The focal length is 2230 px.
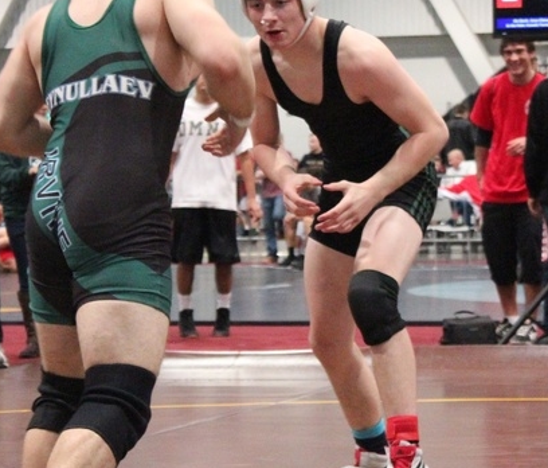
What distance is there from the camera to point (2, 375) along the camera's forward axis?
10693 mm

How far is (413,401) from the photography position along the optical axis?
19.3 ft

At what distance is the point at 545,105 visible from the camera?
1167 centimetres

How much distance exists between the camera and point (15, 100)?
485 centimetres

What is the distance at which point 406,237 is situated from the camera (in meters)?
6.07

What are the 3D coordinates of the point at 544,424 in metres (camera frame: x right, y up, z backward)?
(0.98, -0.69, -8.01)

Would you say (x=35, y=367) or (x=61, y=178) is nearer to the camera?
(x=61, y=178)

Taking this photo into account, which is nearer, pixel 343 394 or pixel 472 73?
pixel 343 394

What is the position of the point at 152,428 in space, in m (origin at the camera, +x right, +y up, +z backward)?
(-0.45, -0.72, -8.26)

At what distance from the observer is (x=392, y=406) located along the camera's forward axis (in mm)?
5870

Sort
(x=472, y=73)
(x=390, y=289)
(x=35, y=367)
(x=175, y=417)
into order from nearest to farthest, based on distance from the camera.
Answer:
(x=390, y=289)
(x=175, y=417)
(x=35, y=367)
(x=472, y=73)

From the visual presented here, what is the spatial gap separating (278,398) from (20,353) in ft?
9.81

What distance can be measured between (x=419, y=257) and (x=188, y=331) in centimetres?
1082

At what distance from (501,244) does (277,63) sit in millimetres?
6241

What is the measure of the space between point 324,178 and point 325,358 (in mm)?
556

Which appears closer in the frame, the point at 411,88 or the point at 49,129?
the point at 49,129

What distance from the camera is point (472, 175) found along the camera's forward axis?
25215 millimetres

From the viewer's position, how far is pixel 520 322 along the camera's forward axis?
11.3 metres

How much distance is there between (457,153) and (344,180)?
20.5 m

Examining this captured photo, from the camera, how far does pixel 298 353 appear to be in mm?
11321

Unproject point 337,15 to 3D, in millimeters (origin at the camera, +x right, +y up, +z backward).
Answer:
(1004, 3435, -35017)

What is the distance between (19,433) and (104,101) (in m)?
3.73

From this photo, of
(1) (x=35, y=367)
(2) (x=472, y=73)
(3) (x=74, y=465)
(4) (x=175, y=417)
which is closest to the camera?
(3) (x=74, y=465)
